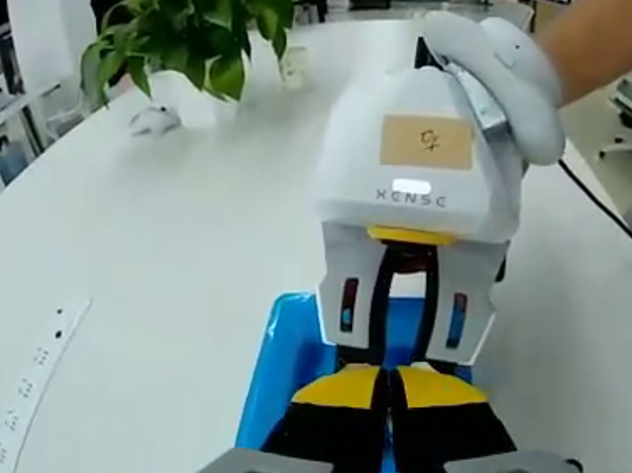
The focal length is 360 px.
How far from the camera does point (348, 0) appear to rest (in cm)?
539.6

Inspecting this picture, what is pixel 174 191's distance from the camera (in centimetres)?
46.0

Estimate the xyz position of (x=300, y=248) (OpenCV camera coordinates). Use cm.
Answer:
(-1.5, 1.1, 34.2)

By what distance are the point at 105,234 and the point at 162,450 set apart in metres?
0.299

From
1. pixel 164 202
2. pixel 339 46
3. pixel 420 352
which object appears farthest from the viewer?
pixel 339 46

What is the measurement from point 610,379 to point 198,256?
38.2cm

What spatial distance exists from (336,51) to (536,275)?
93.0 cm

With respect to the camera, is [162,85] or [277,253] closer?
[277,253]

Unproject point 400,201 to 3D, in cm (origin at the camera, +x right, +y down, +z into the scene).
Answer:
(2.2, -0.9, 9.2)

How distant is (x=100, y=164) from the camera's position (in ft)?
1.922

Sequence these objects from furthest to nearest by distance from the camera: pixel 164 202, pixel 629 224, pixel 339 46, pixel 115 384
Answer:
pixel 339 46
pixel 164 202
pixel 629 224
pixel 115 384

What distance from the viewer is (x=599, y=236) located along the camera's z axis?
0.914ft

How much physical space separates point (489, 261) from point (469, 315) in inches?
1.07

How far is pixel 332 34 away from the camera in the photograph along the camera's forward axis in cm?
121.6

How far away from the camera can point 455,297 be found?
152 mm

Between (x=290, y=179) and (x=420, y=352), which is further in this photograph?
(x=290, y=179)

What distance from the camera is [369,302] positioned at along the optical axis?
0.537 feet

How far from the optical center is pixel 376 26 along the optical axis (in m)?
1.294

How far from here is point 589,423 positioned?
161 mm

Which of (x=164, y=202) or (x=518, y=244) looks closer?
(x=518, y=244)

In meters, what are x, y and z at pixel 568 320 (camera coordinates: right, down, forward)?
(0.195, 0.073, 0.225)

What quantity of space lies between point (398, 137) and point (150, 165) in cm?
53.7

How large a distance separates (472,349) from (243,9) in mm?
530
